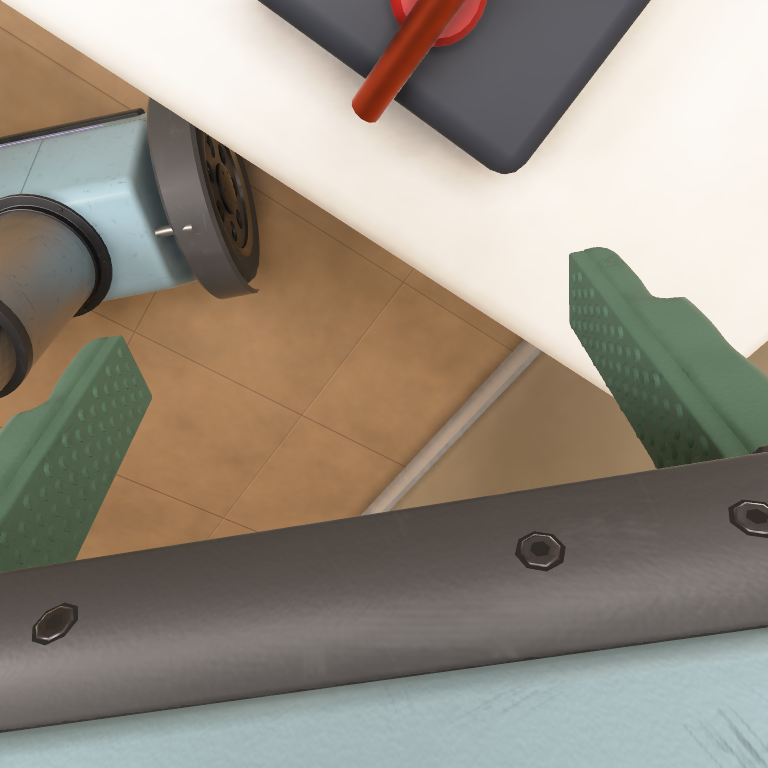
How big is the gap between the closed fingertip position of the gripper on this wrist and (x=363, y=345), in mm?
1306

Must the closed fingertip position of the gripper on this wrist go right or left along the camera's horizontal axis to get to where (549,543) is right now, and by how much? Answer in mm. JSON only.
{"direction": "right", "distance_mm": 25}

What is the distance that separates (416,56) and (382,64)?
0.69 inches

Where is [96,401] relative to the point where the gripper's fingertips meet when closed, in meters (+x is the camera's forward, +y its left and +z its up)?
(-0.019, 0.055, -0.018)

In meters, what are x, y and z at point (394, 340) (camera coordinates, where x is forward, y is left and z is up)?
(1.451, -0.025, 0.105)

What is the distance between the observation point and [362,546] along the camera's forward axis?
0.209ft

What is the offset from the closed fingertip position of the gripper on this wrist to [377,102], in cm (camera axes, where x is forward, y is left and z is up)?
(13.5, -0.6, 12.0)

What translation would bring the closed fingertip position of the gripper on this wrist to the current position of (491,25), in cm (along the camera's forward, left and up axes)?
(13.1, -6.0, 15.5)

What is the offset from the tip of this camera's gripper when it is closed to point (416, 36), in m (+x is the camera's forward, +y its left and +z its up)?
(0.104, -0.023, 0.134)

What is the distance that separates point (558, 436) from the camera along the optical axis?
121.3 cm

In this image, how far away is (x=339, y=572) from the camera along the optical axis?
0.061 meters

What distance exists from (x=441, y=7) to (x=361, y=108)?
6.3cm

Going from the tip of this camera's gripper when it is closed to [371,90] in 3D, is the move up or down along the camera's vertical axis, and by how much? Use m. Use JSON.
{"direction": "up", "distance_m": 0.124}

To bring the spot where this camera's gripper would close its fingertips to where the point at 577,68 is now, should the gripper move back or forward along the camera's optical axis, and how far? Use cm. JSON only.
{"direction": "forward", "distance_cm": 14.3}

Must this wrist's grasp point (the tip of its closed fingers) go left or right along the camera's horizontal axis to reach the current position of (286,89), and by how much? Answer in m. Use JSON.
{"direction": "left", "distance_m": 0.049}

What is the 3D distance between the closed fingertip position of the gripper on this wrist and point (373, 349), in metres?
1.313

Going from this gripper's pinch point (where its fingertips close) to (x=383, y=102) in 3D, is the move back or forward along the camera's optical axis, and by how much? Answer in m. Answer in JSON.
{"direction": "forward", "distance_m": 0.135}

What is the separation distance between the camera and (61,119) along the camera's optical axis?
3.750 feet

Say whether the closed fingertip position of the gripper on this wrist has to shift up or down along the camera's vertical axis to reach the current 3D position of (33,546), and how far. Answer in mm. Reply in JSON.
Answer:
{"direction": "down", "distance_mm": 42}
